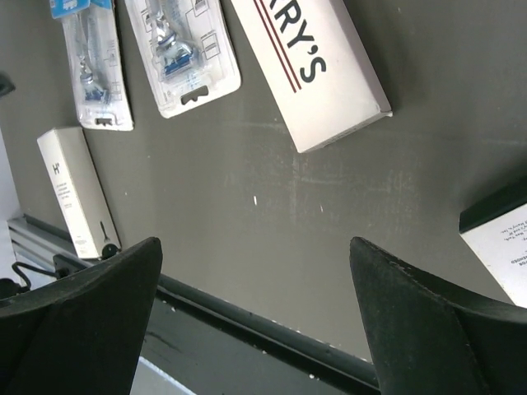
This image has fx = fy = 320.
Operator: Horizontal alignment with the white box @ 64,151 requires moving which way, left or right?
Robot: left
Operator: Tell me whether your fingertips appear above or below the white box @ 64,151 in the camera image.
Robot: below
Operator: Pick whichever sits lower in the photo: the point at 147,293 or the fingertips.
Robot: the point at 147,293
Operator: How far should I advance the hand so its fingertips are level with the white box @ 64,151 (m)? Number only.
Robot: 0.214
